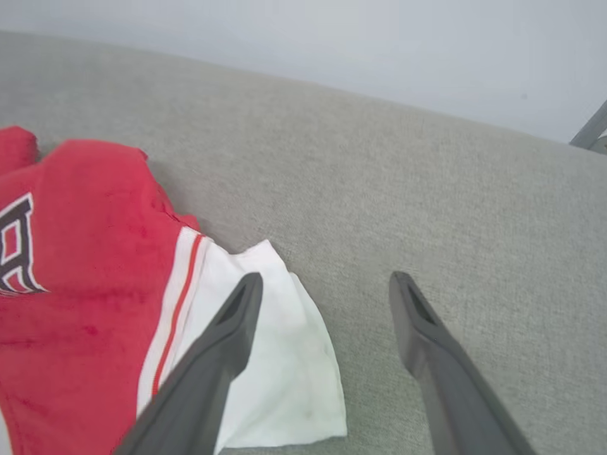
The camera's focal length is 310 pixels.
[request] depth from camera for the surface at (437, 377)
Give it in meters.
[reply] 0.068
[request] need distance the surface at (2, 232) to the sleeve at (287, 353)
Give it in meters.
[reply] 0.184
[request] Seen from the camera, which is farther off, the surface at (2, 232) or the surface at (262, 63)?
[reply] surface at (262, 63)
[request] Say the depth of the sleeve at (287, 353). Give it in meters.
[reply] 0.201
[request] Estimate depth: the surface at (274, 260). Give it in meters.
[reply] 0.220
[request] What is the distance between the camera and the surface at (141, 339), in meters?
[reply] 0.201
[request] In this picture, how far from the camera is the surface at (153, 248), in meters?
[reply] 0.207
[request] Let me know the depth of the surface at (339, 364). Give it in meters.
[reply] 0.198
